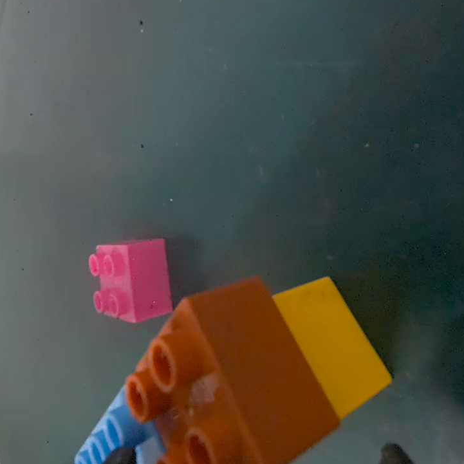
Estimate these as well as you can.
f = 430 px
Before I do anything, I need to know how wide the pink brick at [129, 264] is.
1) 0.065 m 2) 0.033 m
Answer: 2) 0.033 m
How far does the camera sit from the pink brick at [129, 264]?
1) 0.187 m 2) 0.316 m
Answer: 1) 0.187 m
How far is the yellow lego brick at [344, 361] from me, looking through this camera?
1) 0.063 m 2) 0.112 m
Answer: 2) 0.112 m
